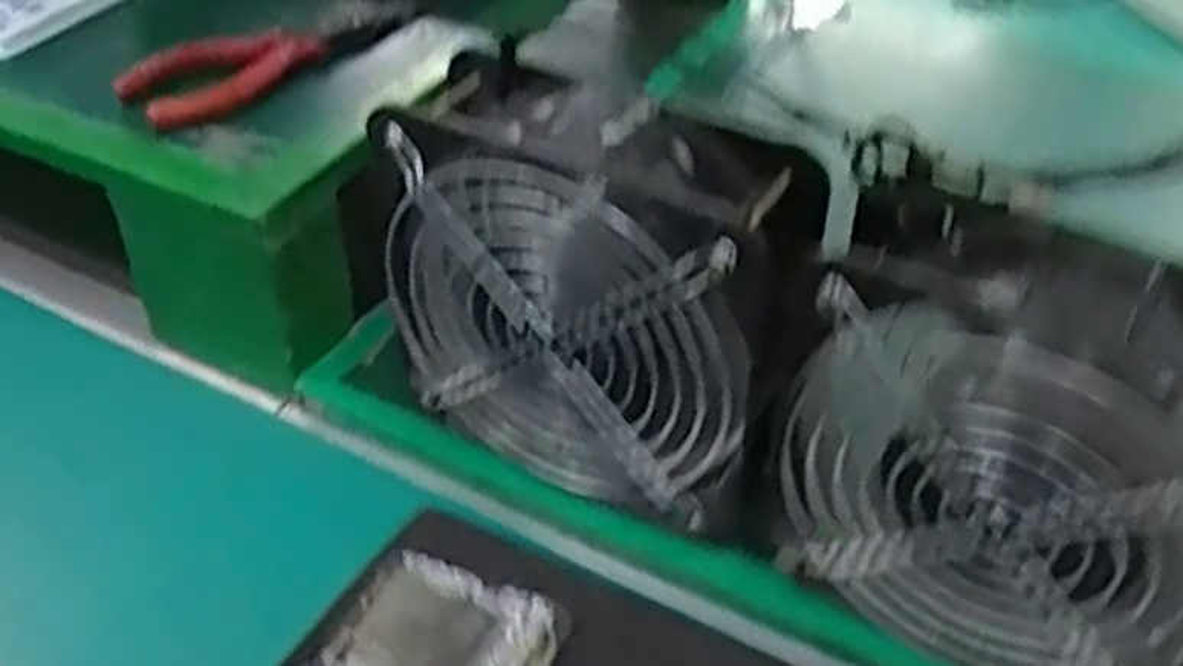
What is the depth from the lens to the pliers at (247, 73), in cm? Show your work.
Edge pixels: (113, 91), (420, 13)
Real size across the line of sight ≈ 14.4 cm
Size in the image = √((420 − 113)² + (91 − 13)²) = 317 px
Focal length ≈ 1150 px
Distance = focal length × real size ÷ size in the image = 1150 × 14.4 ÷ 317 = 52.2 cm
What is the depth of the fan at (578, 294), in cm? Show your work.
Edge pixels: (367, 128), (769, 259)
Real size across the line of sight ≈ 15.4 cm
Size in the image = √((769 − 367)² + (259 − 128)²) = 423 px
Distance = focal length × real size ÷ size in the image = 1150 × 15.4 ÷ 423 = 41.9 cm
